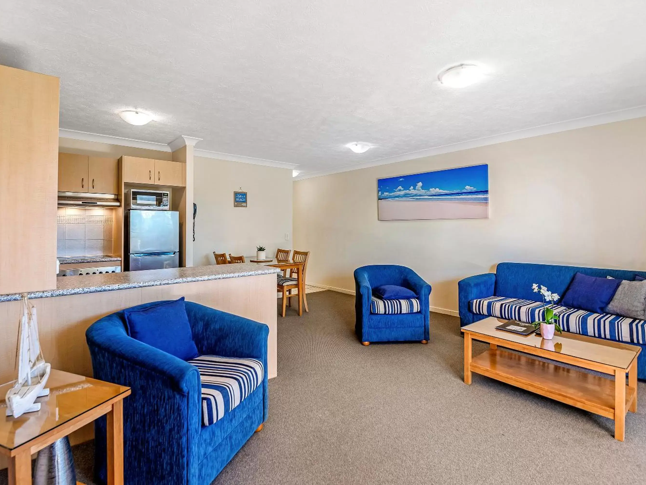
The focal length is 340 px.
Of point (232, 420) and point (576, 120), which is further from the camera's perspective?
point (576, 120)

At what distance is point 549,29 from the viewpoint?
206 centimetres

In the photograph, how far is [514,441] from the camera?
6.78 ft

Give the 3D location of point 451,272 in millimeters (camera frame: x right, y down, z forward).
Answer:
(1950, 462, 5067)

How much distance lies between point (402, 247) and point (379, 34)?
4.02 m

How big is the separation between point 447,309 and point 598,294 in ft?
6.86

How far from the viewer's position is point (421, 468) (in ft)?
6.02

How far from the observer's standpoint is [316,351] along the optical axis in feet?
11.9

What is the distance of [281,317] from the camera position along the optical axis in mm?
5012

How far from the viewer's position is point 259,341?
6.74 ft

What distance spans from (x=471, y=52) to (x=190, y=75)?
212cm

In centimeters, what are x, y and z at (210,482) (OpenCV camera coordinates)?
(-56, 119, 166)

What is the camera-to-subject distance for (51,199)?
1994 millimetres

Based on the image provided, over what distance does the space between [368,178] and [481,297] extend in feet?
10.2

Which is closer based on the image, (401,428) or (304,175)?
(401,428)

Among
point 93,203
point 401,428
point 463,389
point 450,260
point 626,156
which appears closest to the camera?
point 401,428

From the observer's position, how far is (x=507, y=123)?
389cm

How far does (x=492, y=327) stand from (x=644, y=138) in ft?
8.70

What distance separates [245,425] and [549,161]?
14.4 ft

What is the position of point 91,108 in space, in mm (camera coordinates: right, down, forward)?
(-2345, -1360, 3429)

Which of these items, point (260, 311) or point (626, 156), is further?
point (626, 156)

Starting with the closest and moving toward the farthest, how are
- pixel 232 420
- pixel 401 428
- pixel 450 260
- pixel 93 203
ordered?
pixel 232 420
pixel 401 428
pixel 93 203
pixel 450 260

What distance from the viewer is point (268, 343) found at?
2.73 meters
